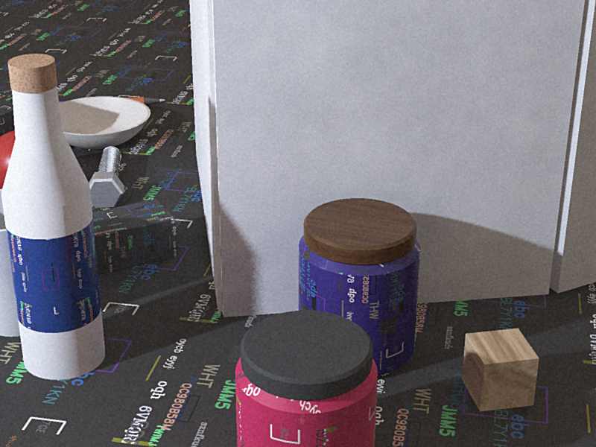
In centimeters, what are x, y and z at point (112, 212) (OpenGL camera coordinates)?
(-16.2, 0.9, -94.4)

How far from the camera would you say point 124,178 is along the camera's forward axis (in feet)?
3.610

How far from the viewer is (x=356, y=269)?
744 millimetres

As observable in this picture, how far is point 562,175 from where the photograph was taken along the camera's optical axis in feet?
2.778

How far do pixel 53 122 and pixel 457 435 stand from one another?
0.342 metres

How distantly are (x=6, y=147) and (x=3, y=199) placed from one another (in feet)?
0.978

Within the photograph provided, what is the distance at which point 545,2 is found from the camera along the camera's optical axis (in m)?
0.781

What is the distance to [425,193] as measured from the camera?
0.837 metres

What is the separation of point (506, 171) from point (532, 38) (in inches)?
4.20

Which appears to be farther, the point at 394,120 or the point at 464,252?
the point at 464,252

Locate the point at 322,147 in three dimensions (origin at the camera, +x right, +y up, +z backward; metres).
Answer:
(0.019, 0.057, -0.808)

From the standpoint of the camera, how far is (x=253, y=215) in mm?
825

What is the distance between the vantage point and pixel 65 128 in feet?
3.933

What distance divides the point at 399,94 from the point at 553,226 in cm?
17.6

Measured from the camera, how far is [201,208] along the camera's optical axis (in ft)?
3.404

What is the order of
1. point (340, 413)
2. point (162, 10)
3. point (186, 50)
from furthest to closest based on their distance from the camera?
point (162, 10)
point (186, 50)
point (340, 413)

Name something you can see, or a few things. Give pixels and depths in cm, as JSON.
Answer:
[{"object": "bolt", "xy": [106, 180], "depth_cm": 102.4}, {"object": "block", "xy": [500, 369], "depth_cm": 73.9}]

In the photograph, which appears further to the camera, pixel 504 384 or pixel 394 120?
pixel 394 120
